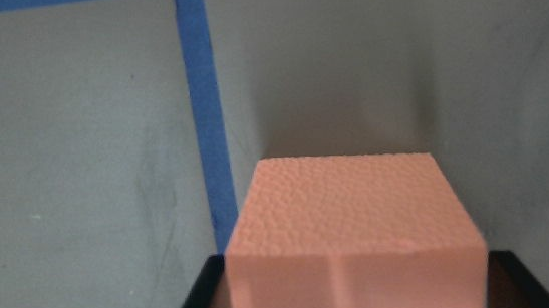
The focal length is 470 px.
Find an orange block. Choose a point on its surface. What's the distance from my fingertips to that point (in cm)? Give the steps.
Where the fingertips would meet: at (358, 267), depth ~ 16.0 cm
Orange block: at (351, 248), depth ~ 10.8 cm
Forward = object depth - fingertip depth = 10.8 - 16.0 = -5.2 cm
Right of the fingertips ~ -0.5 cm
Down from the fingertips ~ -2.3 cm
Distance = sqrt(forward**2 + right**2 + down**2) = sqrt((-5.2)**2 + (-0.5)**2 + (-2.3)**2) = 5.7 cm
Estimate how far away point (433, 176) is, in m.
0.143
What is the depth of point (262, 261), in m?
0.107
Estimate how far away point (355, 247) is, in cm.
10.9
